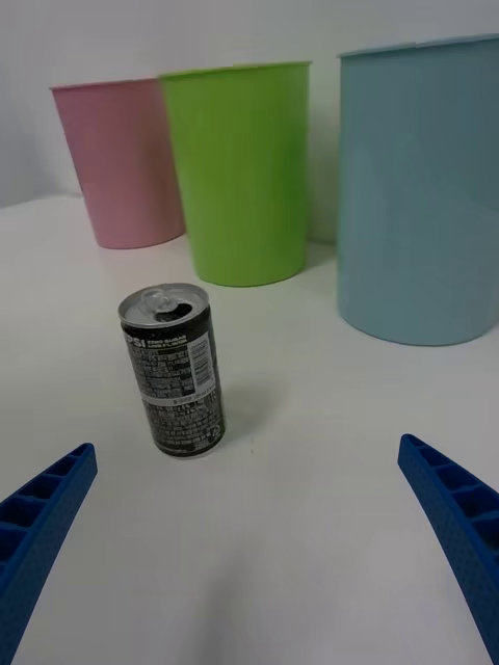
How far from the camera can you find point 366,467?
0.832 ft

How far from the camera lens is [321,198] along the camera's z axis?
560mm

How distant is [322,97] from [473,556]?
0.534 m

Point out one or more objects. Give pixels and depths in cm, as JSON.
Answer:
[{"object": "can", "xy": [173, 372], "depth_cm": 23.1}]

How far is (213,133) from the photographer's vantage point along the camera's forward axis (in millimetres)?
394

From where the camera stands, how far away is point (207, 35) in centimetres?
55.6

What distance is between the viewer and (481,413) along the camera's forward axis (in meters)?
0.284

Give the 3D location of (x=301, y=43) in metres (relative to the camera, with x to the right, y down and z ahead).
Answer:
(0.068, -0.351, 0.484)

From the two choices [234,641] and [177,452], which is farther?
[177,452]

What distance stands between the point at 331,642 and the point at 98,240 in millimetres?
613

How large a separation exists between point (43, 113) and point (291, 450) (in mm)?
948

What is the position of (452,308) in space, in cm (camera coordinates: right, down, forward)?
(17.1, -2.3, 33.4)

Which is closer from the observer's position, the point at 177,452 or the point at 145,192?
the point at 177,452

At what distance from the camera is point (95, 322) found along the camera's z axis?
1.435 ft

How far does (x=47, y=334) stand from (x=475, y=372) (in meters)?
0.404

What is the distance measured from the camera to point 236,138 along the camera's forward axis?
0.393 m

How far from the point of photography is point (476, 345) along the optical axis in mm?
351

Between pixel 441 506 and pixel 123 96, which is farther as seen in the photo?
pixel 123 96
